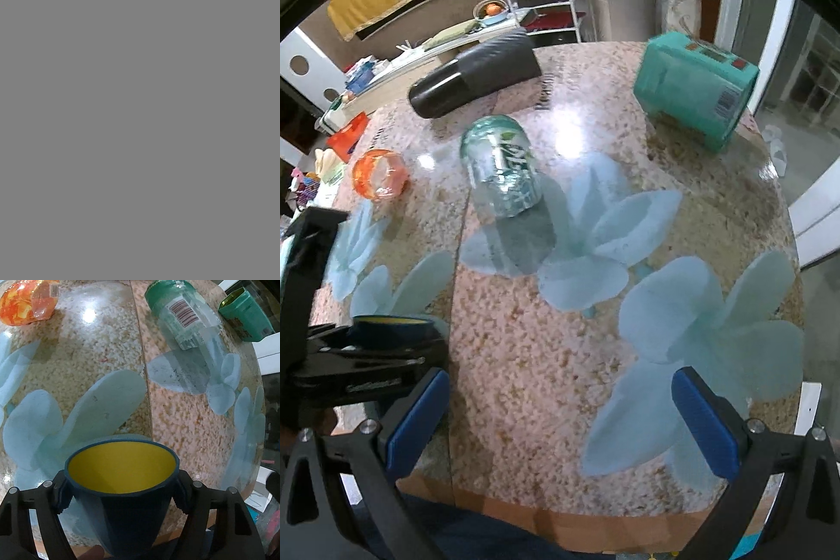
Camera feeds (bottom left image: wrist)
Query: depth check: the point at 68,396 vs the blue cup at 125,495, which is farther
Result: The point at 68,396, by depth.
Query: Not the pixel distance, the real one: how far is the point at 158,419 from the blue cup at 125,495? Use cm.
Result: Looks like 9.3 centimeters.
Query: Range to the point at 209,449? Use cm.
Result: 16.0 centimeters, roughly.
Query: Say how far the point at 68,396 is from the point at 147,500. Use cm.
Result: Close to 10.9 centimeters.
